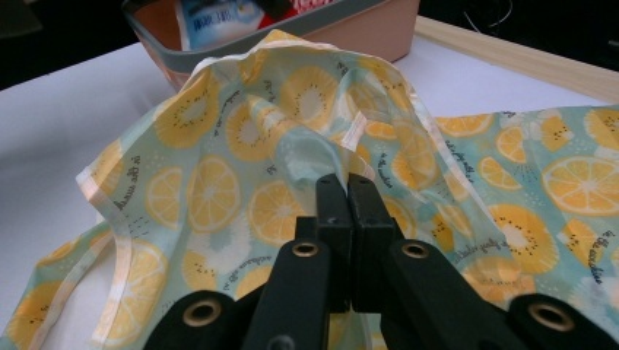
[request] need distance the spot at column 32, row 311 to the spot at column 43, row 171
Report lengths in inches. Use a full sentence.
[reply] Taking depth into account, the spot at column 32, row 311 and the spot at column 43, row 171 are 6.2in apart.
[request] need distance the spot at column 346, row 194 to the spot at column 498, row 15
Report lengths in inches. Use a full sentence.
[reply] Taking depth into account, the spot at column 346, row 194 and the spot at column 498, row 15 are 55.8in apart.
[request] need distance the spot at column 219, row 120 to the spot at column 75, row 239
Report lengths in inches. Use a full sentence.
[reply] Taking depth into account, the spot at column 219, row 120 and the spot at column 75, row 239 are 5.5in apart.
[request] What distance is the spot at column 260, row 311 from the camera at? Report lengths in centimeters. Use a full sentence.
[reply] The camera sees the spot at column 260, row 311 at a depth of 5.3cm.
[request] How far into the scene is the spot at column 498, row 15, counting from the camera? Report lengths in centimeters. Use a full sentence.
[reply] The spot at column 498, row 15 is at a depth of 117.6cm.
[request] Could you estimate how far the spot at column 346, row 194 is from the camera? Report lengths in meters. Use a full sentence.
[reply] The depth of the spot at column 346, row 194 is 0.099m.
